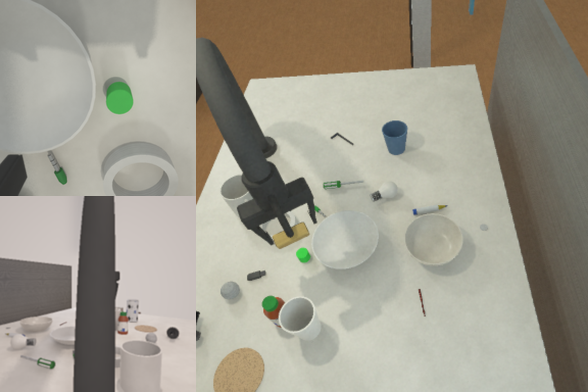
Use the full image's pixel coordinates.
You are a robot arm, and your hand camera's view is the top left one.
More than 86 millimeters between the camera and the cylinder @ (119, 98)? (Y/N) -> Y.
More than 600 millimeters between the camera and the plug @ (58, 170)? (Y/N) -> N.
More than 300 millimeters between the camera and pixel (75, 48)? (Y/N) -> N.
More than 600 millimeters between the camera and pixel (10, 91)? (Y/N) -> N.
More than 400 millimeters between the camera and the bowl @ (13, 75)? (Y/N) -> N.
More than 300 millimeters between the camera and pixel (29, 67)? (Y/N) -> N.
